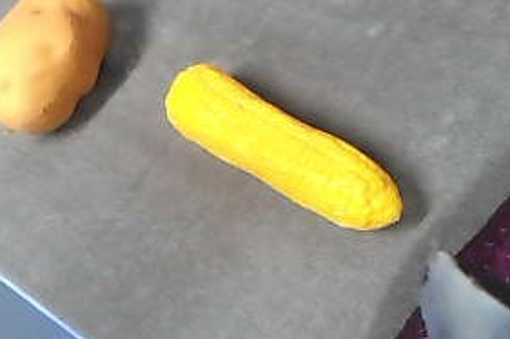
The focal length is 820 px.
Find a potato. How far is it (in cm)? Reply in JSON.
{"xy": [46, 57], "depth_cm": 44.5}
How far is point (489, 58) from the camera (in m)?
0.386
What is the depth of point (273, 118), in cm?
38.1
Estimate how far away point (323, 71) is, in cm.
42.1
